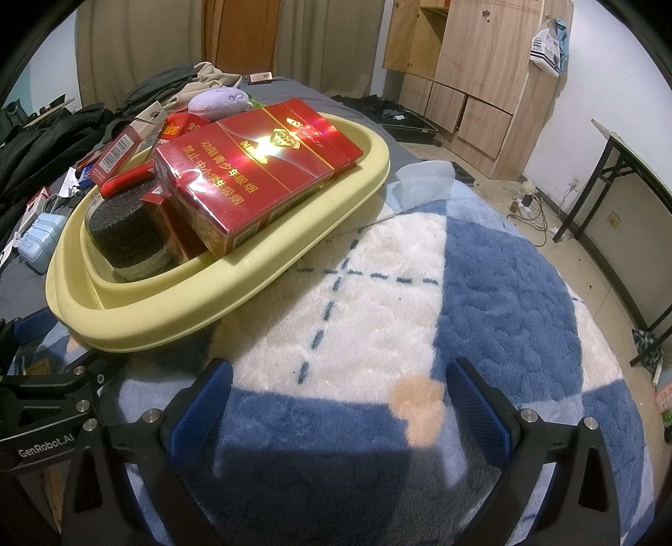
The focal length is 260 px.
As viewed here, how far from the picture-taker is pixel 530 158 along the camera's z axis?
4.426ft

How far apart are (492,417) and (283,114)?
171 mm

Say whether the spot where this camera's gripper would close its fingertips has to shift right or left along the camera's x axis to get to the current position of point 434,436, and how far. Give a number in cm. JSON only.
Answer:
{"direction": "right", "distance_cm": 3.7}

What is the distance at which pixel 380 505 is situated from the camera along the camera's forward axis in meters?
0.071

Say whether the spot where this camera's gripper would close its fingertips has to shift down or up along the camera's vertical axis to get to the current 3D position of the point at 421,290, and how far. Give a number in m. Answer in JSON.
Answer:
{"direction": "up", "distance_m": 0.033}

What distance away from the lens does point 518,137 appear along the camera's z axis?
1.182m

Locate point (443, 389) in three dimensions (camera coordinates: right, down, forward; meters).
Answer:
(0.046, 0.048, 0.104)

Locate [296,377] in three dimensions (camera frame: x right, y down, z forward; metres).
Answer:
(-0.020, 0.040, 0.104)

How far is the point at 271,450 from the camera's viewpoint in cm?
8.4

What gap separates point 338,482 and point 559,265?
122.8cm

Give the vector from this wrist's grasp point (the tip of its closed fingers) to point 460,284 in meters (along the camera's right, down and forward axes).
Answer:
(0.067, -0.036, 0.011)

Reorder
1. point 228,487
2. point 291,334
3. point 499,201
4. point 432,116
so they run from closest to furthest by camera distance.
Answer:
point 228,487 → point 291,334 → point 499,201 → point 432,116

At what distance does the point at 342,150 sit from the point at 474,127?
1746 mm

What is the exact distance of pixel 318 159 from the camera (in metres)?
0.116

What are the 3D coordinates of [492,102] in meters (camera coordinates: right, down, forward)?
(0.946, -1.145, 1.128)

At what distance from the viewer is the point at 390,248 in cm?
15.2

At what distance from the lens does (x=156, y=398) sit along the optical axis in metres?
0.092

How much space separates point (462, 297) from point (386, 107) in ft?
6.529

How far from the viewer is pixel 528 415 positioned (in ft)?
0.209

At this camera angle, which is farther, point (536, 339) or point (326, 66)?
point (326, 66)

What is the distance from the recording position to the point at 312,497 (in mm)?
73

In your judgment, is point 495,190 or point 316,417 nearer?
point 316,417

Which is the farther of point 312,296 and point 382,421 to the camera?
point 312,296

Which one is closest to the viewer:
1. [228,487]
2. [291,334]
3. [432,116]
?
[228,487]

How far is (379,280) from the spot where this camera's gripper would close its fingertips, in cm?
4.3

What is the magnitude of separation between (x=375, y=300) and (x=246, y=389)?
0.075 m

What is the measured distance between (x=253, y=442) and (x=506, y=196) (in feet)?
5.260
